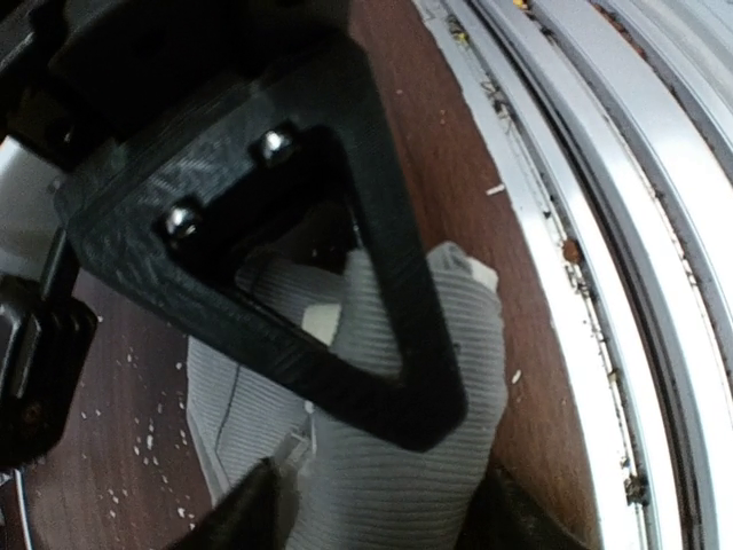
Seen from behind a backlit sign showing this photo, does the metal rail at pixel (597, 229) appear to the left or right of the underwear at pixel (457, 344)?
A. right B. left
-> B
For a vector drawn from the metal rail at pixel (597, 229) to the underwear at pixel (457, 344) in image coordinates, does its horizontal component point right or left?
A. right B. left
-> B
